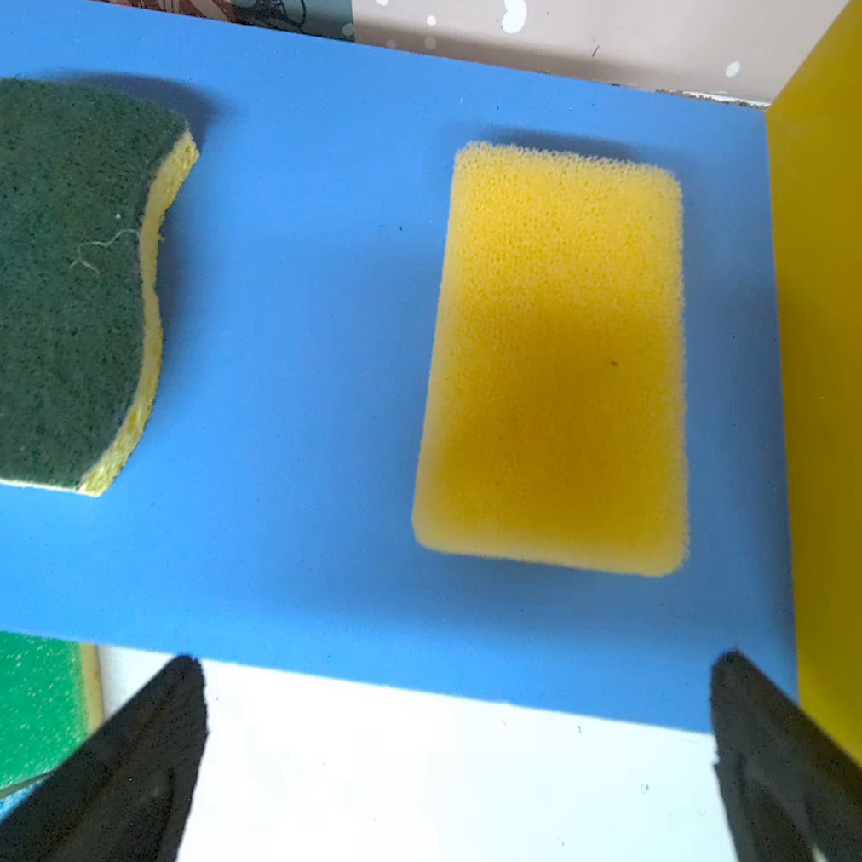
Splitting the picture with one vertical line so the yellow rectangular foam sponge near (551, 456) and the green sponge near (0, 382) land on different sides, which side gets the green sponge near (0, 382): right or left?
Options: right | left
left
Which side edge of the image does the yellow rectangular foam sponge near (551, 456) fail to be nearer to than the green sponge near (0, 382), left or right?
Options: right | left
left
